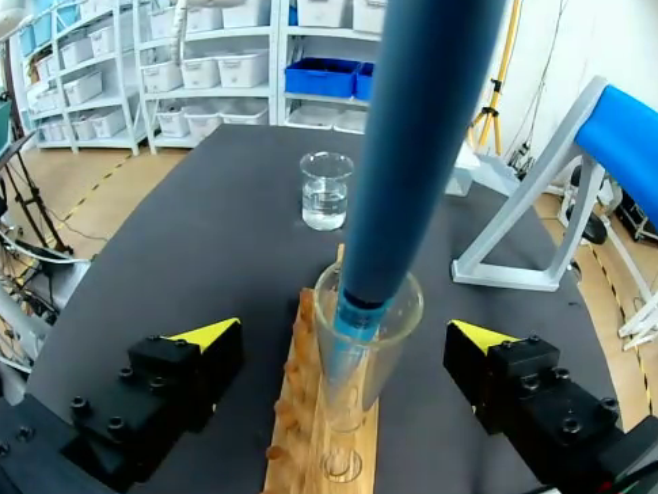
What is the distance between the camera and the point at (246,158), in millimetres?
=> Roughly 504 millimetres.
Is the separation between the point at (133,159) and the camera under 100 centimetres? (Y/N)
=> N
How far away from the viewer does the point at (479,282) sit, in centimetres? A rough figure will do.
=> Close to 31 centimetres.
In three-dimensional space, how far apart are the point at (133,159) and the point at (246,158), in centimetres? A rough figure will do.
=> Close to 222 centimetres.
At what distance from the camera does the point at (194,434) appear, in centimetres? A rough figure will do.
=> 19 centimetres, roughly.
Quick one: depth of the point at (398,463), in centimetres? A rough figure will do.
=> The point at (398,463) sits about 18 centimetres away.
